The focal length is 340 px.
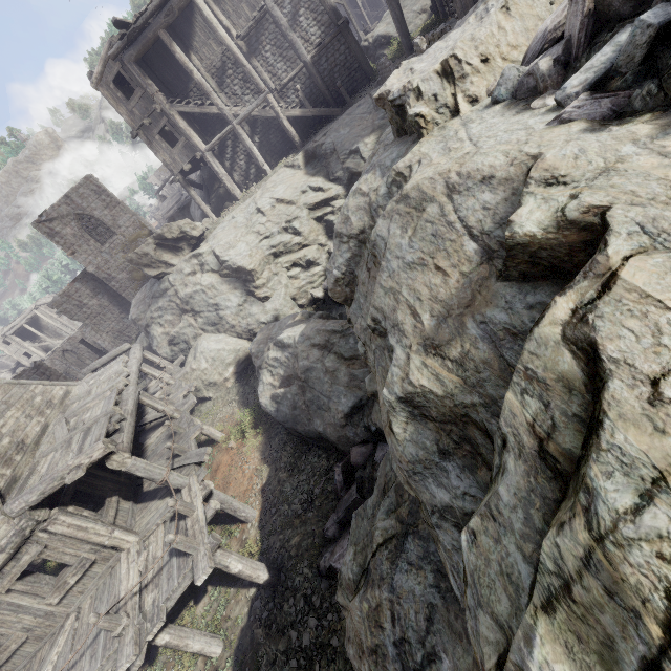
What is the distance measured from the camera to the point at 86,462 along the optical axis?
8414 mm

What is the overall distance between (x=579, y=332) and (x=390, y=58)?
24353 millimetres

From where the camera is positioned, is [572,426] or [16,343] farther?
[16,343]

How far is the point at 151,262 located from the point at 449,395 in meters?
19.3

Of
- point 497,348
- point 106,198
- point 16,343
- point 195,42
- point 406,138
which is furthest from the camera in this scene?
point 16,343

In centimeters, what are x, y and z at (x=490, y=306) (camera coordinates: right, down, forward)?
(118, -22, 255)

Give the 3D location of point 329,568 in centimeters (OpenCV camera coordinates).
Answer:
(-14, 546, 786)

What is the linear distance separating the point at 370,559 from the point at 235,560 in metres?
4.96

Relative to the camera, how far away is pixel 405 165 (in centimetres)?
446

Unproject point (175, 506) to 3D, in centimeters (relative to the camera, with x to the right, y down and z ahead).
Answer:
(-400, 429, 840)

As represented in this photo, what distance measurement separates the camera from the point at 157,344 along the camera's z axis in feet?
66.1

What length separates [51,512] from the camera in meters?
8.55

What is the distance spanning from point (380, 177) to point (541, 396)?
4612 mm

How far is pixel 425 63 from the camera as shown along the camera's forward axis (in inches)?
203

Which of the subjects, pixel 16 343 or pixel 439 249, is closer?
pixel 439 249

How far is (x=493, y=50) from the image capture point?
14.2ft

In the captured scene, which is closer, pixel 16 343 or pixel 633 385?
pixel 633 385

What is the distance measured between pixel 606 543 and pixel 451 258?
94.6 inches

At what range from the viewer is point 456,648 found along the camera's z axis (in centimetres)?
369

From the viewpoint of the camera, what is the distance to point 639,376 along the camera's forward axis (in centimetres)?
118

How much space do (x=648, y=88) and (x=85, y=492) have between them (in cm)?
1379

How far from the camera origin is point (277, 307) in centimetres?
1670

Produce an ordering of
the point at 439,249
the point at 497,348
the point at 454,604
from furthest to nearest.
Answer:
the point at 454,604 → the point at 439,249 → the point at 497,348
